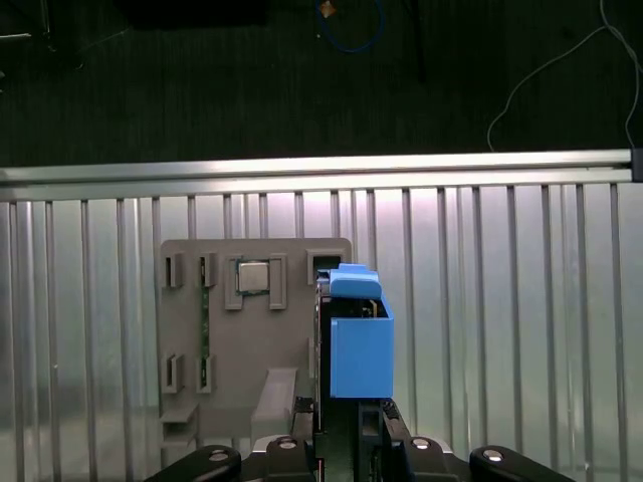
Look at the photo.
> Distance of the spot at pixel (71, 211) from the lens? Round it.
Its depth is about 43 cm.
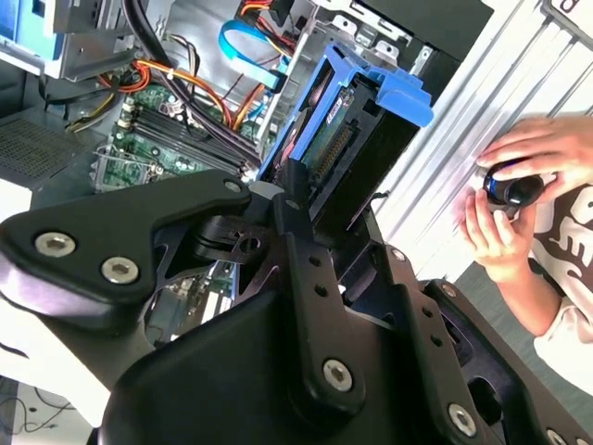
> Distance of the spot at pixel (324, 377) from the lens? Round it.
Its depth is about 6 cm.
